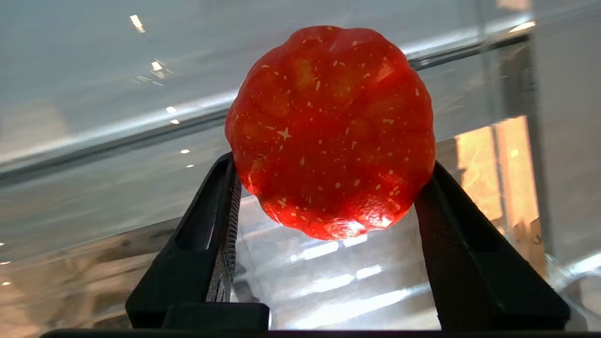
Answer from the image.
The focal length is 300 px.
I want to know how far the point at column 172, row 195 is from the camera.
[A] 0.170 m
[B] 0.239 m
B
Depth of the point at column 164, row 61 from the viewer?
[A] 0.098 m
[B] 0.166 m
B
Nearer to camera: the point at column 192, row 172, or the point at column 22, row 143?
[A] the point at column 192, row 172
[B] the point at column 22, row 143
B
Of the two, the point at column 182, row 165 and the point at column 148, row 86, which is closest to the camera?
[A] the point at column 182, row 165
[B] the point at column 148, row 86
B
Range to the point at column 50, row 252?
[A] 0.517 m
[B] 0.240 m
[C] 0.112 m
B
